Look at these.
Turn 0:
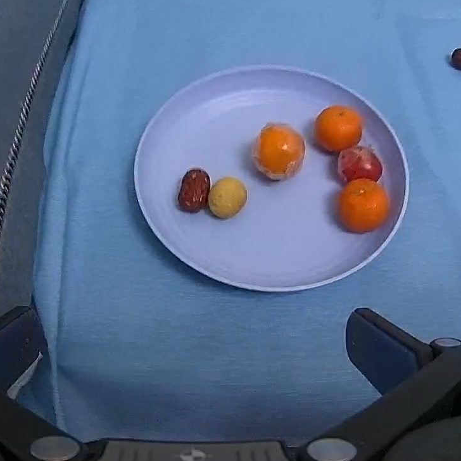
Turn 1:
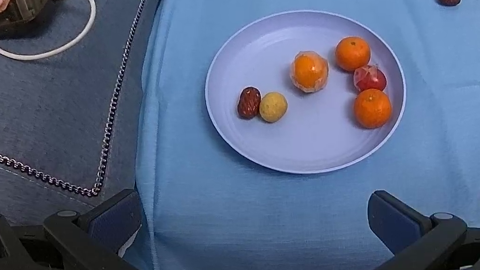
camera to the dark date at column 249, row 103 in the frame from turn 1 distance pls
Depth: 34.0 cm.
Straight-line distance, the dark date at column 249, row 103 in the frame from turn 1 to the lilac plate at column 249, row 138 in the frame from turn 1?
Close to 3.4 cm.
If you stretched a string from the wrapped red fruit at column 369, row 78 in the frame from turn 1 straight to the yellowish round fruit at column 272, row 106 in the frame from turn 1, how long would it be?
My estimate is 10.1 cm.
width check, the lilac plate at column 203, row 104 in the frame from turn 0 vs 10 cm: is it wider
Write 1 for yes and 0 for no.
1
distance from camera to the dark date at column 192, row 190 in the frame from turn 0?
Roughly 33.3 cm.
